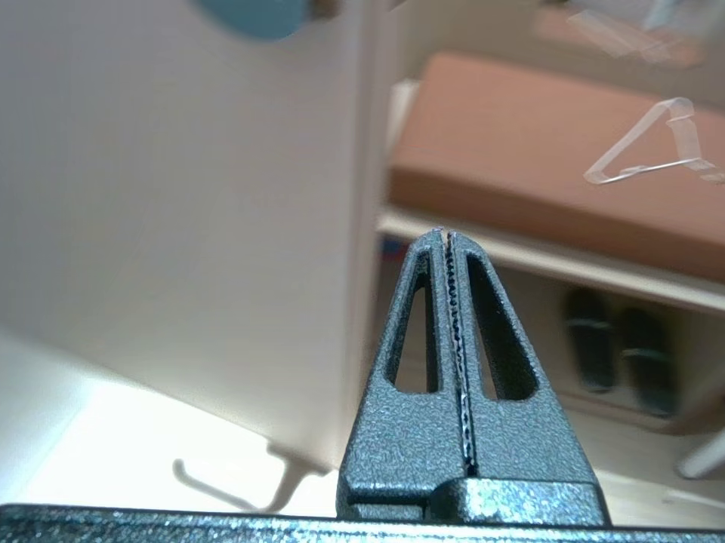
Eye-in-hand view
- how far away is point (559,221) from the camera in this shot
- 0.782 meters.
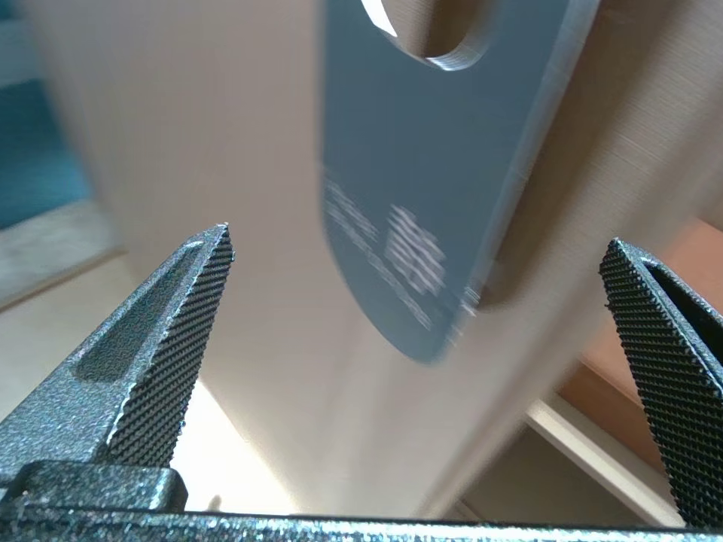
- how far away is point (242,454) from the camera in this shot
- 0.985 meters.
